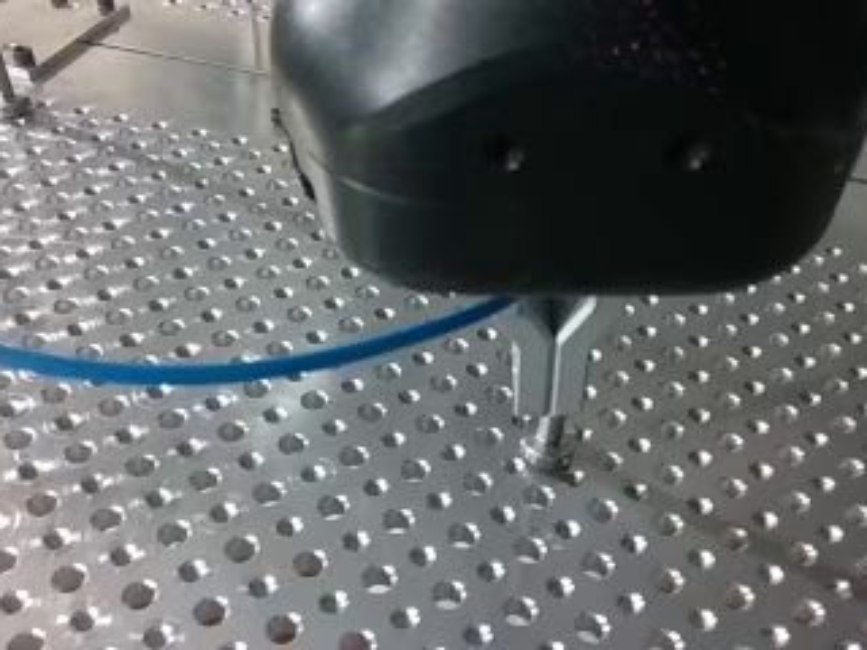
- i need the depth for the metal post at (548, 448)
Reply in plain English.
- The camera sees the metal post at (548, 448) at a depth of 26.2 cm.
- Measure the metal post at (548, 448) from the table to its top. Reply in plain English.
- As it sits, the metal post at (548, 448) is 1.6 cm tall.
